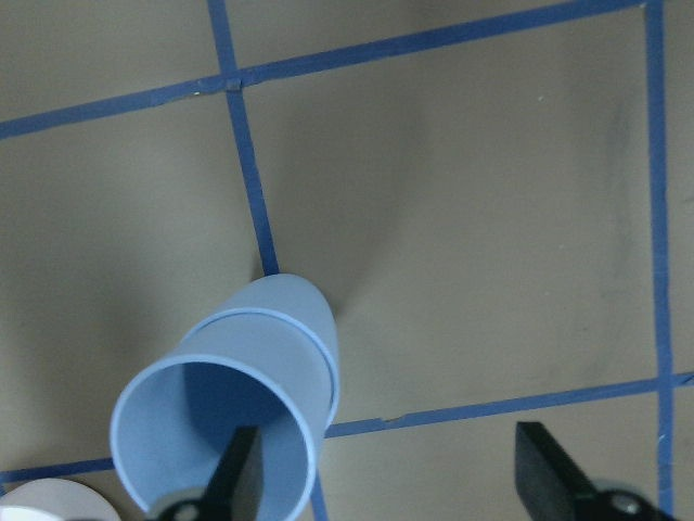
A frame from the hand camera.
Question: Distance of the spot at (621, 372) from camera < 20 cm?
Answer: no

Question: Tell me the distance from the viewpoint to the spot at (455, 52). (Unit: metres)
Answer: 0.287 m

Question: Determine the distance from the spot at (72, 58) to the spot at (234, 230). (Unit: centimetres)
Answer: 13.7 cm

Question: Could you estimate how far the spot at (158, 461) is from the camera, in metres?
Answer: 0.208 m

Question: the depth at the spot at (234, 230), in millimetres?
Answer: 318 mm

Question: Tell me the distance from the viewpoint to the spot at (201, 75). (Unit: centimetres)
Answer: 29.5 cm

